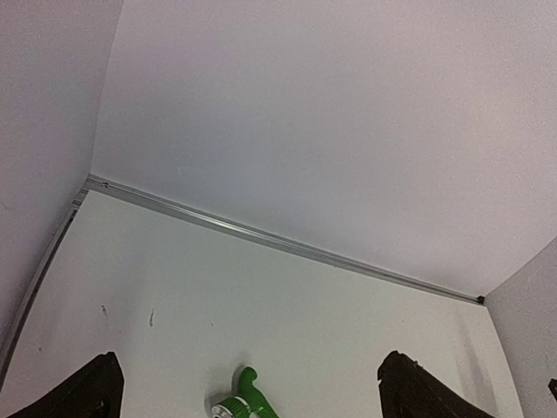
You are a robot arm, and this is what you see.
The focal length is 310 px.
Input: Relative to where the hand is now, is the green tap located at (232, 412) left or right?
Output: left
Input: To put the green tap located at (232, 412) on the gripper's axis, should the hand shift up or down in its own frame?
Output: down
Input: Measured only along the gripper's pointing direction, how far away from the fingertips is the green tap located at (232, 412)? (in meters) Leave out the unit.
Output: 0.118
